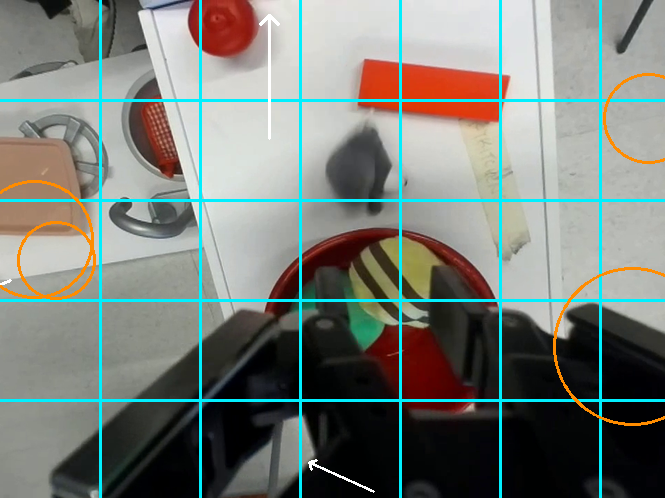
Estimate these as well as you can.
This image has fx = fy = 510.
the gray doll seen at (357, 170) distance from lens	0.360 m
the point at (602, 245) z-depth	1.201 m
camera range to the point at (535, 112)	0.338 m
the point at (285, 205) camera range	0.373 m
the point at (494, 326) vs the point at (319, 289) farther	The point at (319, 289)
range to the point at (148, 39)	0.336 m
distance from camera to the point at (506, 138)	0.344 m
